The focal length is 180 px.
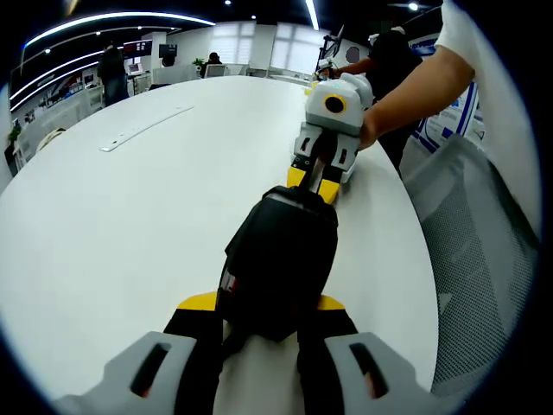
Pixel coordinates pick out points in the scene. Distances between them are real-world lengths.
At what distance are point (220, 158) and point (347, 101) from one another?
0.617 ft

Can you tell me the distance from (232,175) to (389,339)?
0.255 meters

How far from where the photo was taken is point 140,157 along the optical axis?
0.228 m

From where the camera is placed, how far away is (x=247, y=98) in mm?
585

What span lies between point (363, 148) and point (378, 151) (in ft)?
0.755

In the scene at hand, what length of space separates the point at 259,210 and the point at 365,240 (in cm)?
16.5

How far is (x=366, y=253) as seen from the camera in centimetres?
17.3

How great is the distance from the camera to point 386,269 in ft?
0.530

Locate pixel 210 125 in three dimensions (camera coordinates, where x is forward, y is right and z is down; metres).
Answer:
(0.339, -0.124, -0.178)

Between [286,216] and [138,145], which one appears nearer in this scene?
[286,216]

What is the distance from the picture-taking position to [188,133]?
30.2 cm

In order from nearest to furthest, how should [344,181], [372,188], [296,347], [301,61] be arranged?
[296,347], [344,181], [372,188], [301,61]

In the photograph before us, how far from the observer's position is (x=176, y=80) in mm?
1258

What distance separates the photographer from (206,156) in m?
0.250

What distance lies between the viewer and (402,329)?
11.2 cm

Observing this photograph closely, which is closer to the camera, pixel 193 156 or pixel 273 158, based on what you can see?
pixel 193 156

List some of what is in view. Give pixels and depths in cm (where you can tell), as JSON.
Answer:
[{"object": "mesh chair", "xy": [484, 259]}, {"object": "case", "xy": [281, 259], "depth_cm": 6.7}]

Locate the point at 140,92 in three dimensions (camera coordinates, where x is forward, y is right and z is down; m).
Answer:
(2.727, -2.992, -2.748)
